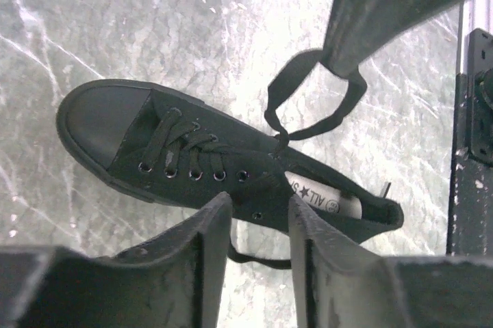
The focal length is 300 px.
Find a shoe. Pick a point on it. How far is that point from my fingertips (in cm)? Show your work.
Where the fingertips would meet: at (259, 200), depth ≈ 14.9 cm
Shoe: at (170, 152), depth ≈ 19.7 cm
Ahead = object depth − fingertip depth = 19.7 − 14.9 = 4.8 cm
Right of the fingertips ≈ -6.1 cm
Down from the fingertips ≈ -2.7 cm
Total distance = √(ahead² + right² + down²) = √(4.8² + (-6.1)² + (-2.7)²) = 8.2 cm
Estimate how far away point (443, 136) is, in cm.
34.2
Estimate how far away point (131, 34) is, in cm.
26.4
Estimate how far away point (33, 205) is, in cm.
20.8
